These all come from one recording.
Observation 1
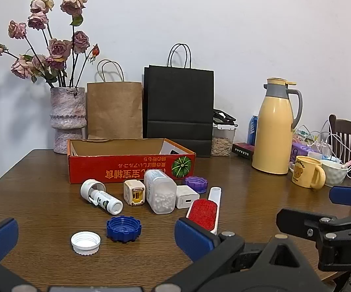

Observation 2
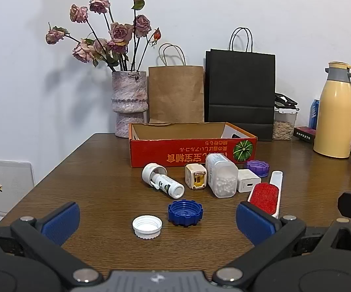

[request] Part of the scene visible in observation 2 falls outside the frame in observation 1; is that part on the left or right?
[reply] left
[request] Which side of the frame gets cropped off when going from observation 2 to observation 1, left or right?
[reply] left
